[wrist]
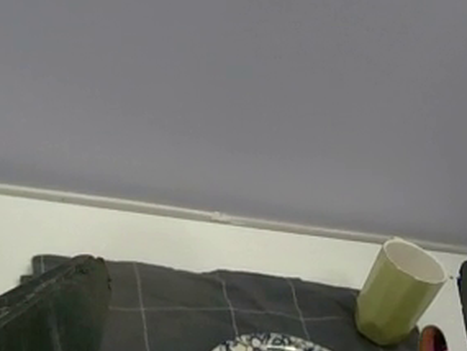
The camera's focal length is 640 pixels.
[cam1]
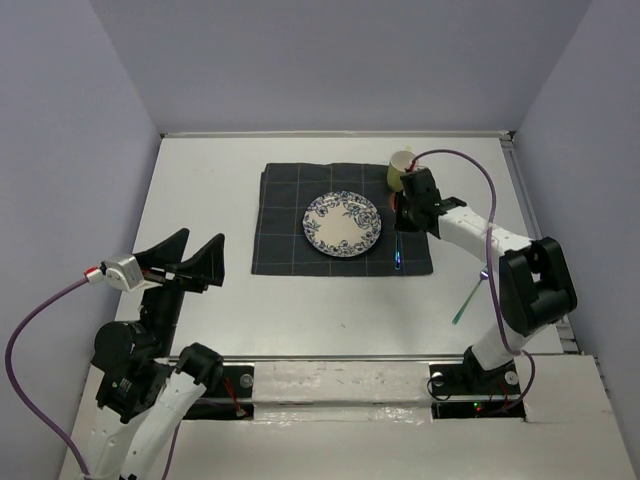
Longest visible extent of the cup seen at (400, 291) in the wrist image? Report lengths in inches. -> Looks like 5 inches.
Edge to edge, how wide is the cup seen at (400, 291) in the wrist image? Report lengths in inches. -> About 3 inches across.
